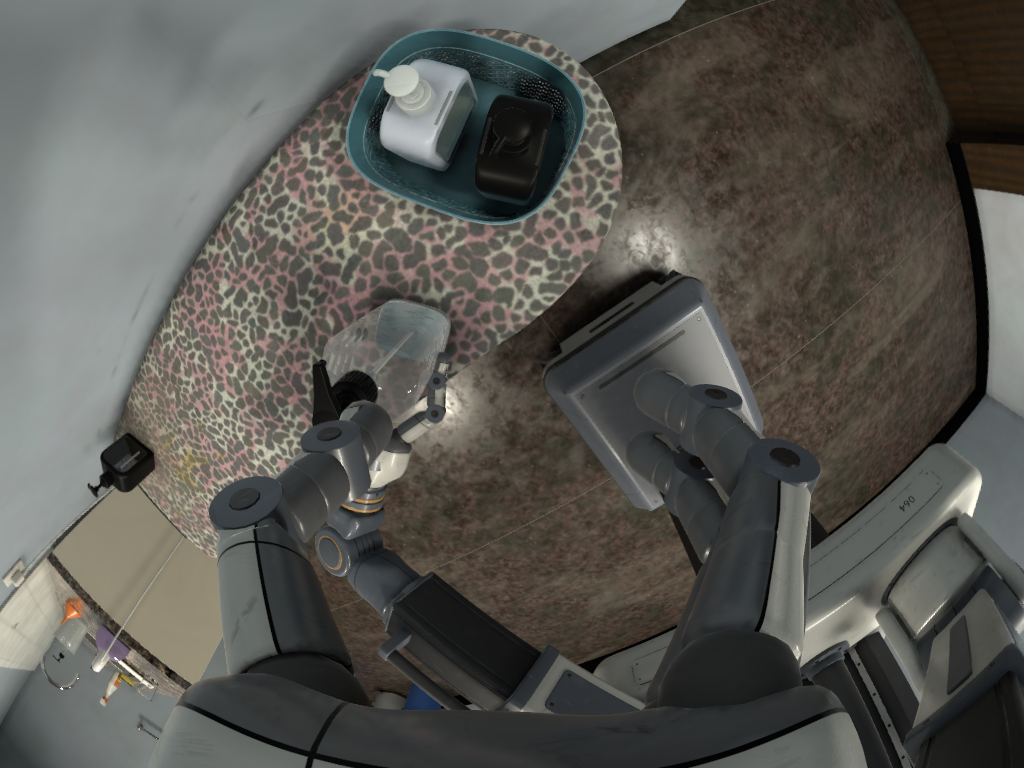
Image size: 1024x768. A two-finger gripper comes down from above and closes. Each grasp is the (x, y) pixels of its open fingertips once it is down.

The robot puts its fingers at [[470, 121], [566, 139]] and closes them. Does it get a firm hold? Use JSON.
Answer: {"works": true}

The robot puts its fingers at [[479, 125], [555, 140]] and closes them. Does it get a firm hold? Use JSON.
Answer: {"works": true}

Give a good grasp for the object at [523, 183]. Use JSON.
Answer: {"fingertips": [[472, 141], [554, 158]]}

